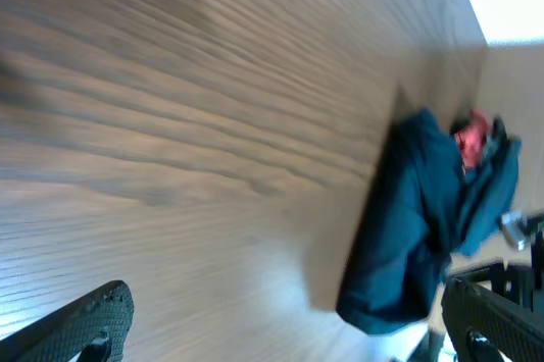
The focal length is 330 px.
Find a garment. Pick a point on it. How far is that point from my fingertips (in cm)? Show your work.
Where the fingertips would meet: pixel (285, 296), depth ≈ 9.5 cm
Garment: pixel (436, 205), depth ≈ 41.5 cm
Ahead = object depth - fingertip depth = 41.5 - 9.5 = 32.0 cm
Right of the fingertips ≈ 18.6 cm
Down from the fingertips ≈ 0.0 cm
Total distance = √(ahead² + right² + down²) = √(32.0² + 18.6² + 0.0²) = 37.0 cm
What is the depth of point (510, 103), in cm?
84.2
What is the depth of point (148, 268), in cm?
18.3
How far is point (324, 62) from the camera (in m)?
0.283
